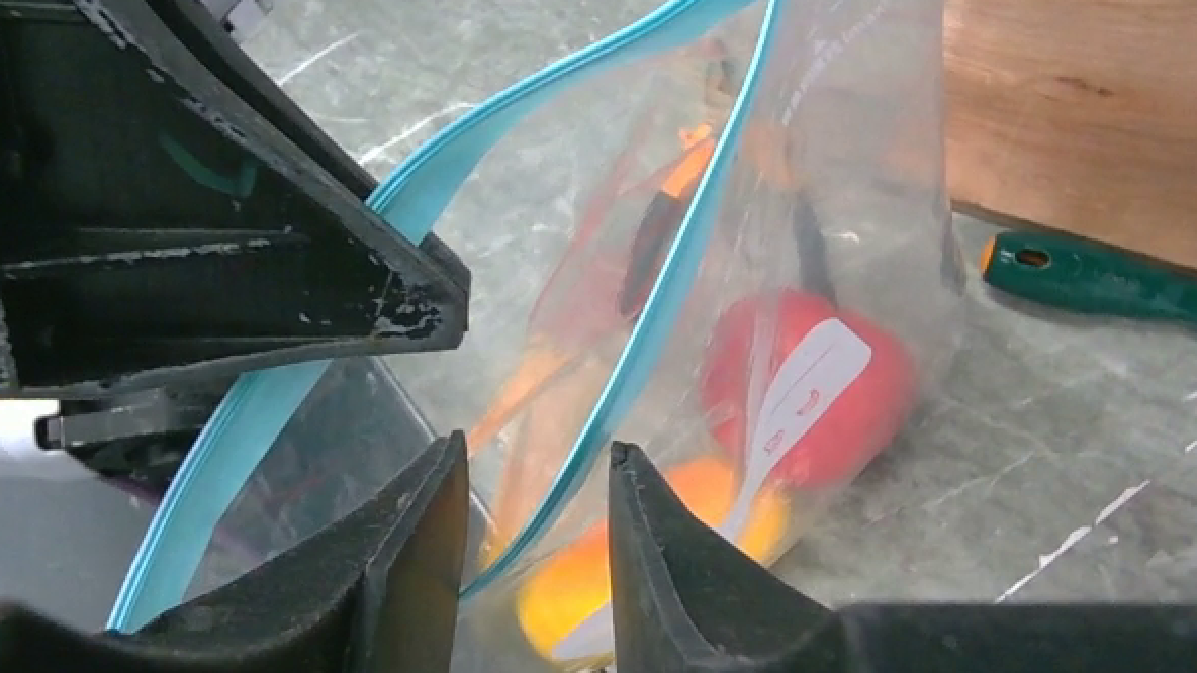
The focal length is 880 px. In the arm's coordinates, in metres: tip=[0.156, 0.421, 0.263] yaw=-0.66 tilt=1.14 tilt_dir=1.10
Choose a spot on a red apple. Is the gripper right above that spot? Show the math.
Red apple: pixel (858, 425)
Spot straight below the gripper: (777, 512)
Error right in the picture ≈ 0.033 m
Error up in the picture ≈ 0.032 m
Picture right, in the arm's axes = (cos(yaw), sin(yaw)) = (cos(-0.66), sin(-0.66)) = (0.790, -0.613)
Picture up, in the arm's axes = (-sin(yaw), cos(yaw)) = (0.613, 0.790)
Move = error right × picture right + error up × picture up = 0.033 × (0.790, -0.613) + 0.032 × (0.613, 0.790) = (0.046, 0.005) m
New position = tip + move = (0.156, 0.421) + (0.046, 0.005) = (0.202, 0.426) m
Length of the move = √(0.046² + 0.005²) = 0.046 m
Lined up (within 0.02 m)? 0.046 ≥ 0.02, so no
